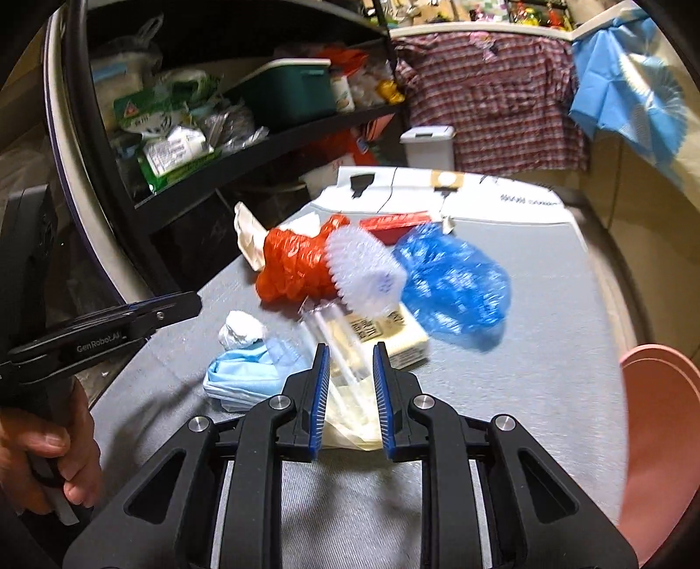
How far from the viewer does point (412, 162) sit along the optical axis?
93.8 cm

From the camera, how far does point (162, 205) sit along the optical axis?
271 mm

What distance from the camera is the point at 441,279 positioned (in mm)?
215

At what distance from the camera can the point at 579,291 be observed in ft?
0.61

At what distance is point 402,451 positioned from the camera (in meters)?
0.07

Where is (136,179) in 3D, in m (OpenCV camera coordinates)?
(-0.308, -0.155, 0.273)

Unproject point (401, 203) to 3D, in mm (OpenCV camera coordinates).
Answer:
(85, -137, 420)

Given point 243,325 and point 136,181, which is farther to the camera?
point 136,181

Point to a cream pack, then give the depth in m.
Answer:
(402,338), 0.181 m

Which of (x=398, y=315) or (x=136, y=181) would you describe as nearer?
(x=398, y=315)

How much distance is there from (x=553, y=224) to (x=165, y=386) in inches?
19.70

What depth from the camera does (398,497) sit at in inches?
4.65

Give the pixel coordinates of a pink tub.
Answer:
(660,438)

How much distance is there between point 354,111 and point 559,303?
2.318ft

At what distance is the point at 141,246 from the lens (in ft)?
0.84

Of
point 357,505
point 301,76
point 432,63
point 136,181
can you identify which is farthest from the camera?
point 432,63

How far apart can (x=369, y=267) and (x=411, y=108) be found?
3.750 ft

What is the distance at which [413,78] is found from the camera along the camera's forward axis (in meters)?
0.83

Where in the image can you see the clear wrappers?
[345,381]

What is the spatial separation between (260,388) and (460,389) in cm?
13.9

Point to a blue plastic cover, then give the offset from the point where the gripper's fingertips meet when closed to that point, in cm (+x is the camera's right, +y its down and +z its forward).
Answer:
(455, 285), offset (8.3, -3.8, 7.5)
